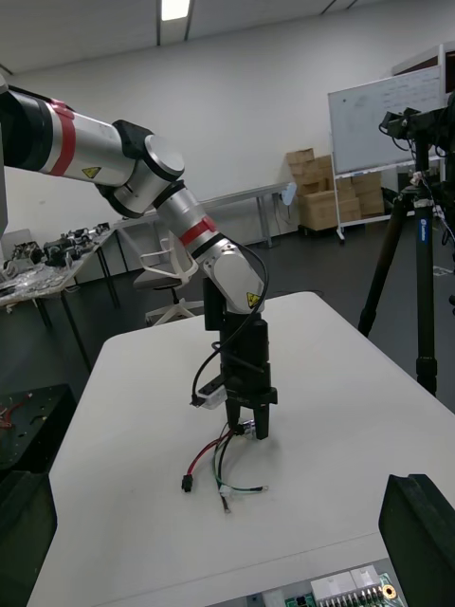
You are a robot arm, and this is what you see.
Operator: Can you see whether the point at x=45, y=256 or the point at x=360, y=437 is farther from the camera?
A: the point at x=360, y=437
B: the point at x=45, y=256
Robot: B
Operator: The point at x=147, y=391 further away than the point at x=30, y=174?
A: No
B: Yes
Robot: A
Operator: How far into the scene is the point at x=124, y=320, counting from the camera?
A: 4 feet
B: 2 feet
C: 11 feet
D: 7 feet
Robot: C
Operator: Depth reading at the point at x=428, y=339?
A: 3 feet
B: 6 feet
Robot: A
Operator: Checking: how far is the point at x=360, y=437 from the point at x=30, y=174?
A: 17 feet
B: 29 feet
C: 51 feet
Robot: A
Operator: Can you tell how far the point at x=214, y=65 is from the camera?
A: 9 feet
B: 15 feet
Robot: B
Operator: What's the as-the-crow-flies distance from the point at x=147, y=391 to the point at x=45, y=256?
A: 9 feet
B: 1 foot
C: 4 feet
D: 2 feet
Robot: A
